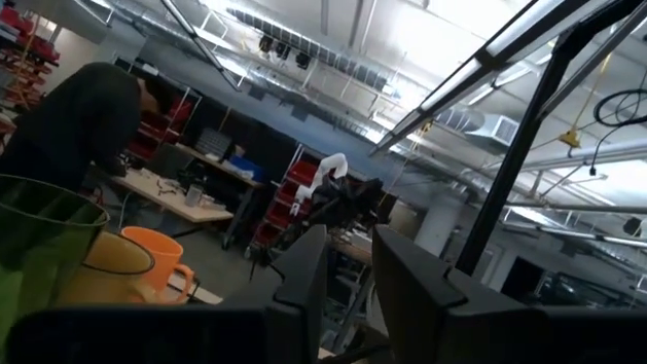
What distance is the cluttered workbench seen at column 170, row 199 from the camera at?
220.6 centimeters from the camera.

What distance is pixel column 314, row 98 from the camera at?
488.2 centimeters from the camera.

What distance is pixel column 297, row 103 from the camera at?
510.1 centimeters from the camera.

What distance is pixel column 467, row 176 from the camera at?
514.5 centimeters from the camera.

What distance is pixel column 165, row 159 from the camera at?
405.0 centimeters from the camera.

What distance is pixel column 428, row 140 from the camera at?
491.6 centimeters from the camera.

